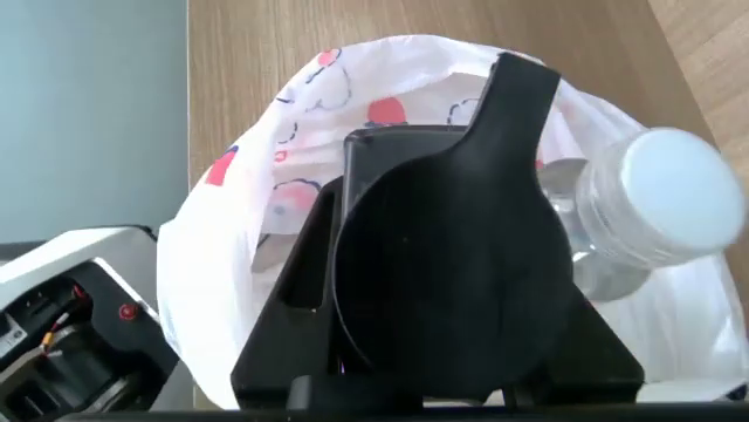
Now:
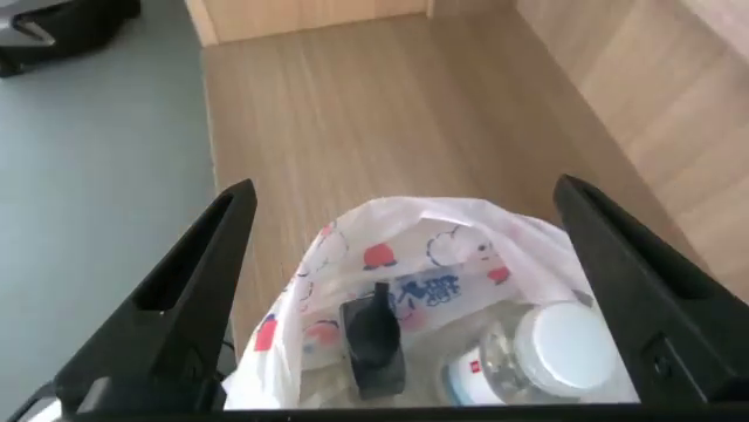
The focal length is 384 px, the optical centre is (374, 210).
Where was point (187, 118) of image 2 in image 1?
out of view
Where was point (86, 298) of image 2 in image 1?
[51, 169]
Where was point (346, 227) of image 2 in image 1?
[353, 64]
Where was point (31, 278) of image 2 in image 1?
out of view
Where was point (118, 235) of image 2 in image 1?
[91, 107]
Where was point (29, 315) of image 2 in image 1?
out of view
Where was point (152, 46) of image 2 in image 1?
out of view
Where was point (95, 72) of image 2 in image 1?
out of view
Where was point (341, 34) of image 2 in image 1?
out of view
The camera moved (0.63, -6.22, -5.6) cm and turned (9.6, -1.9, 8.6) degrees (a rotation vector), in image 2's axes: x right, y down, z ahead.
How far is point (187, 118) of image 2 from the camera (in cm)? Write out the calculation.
Same point in image 1: out of view, so can't triangulate
Depth ≈ 131.6 cm
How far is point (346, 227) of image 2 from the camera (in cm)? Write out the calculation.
Same point in image 1: (353, 64)
Lens distortion: small
Corrected for the turn = (353, 64) rotated by (-9.6, 1.9, -8.6) degrees = (351, 137)
Shift in y = 137 − 227 = -90 px
Pixels from centre = 137 − 210 = -73 px
Depth = (focal length × move down − pixels from centre × move ahead) ÷ shift = (384 × (-6.22) − (-73) × (-5.6)) ÷ (-90) = (-2388.48 − 408.8) ÷ (-90) = -2797.28 ÷ (-90) = 31.1 cm
